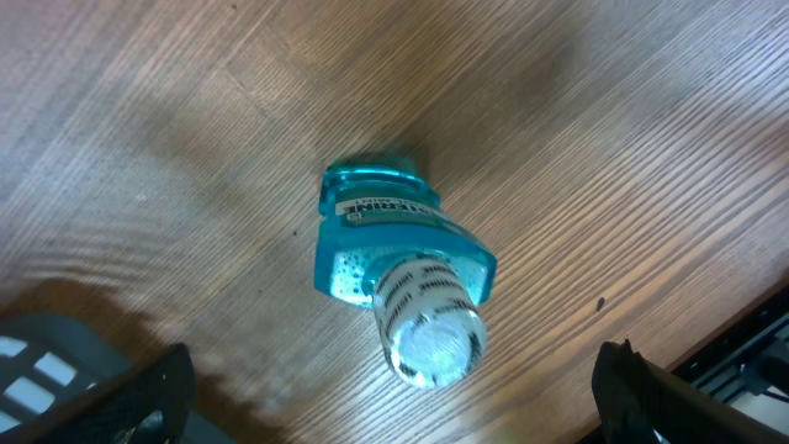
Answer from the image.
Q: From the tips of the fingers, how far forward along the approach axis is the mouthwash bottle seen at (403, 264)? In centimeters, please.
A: ~4 cm
